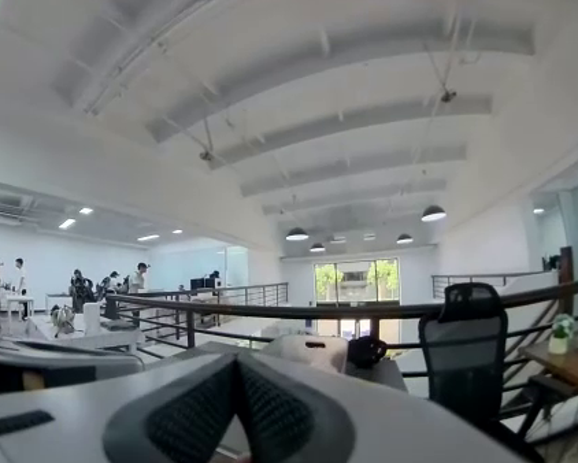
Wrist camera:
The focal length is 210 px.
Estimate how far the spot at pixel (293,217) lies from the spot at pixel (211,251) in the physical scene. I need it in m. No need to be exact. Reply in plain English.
Measured in 3D, the distance from the spot at pixel (211,251) to the spot at pixel (293,217) is 2.89 m.
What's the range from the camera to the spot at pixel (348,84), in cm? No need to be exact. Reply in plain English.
In this image, the depth of the spot at pixel (348,84) is roughly 269 cm.
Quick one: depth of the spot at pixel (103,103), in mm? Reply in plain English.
The distance between the lens and the spot at pixel (103,103) is 1668 mm.
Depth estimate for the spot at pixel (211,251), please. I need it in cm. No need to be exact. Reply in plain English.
Looking through the camera, the spot at pixel (211,251) is about 534 cm away.
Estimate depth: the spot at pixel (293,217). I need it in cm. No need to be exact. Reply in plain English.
The depth of the spot at pixel (293,217) is 682 cm.
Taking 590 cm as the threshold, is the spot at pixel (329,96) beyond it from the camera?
no
